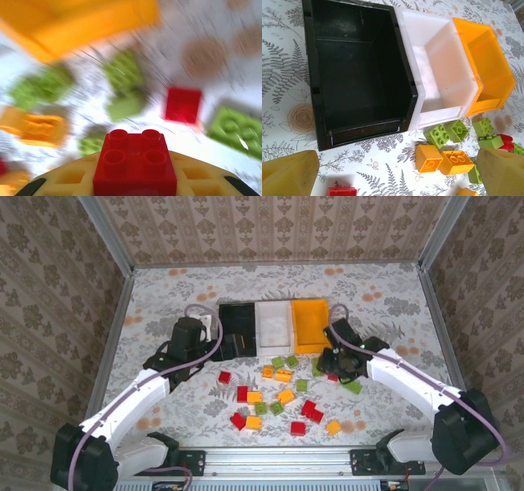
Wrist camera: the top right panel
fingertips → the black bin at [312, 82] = 112 millimetres
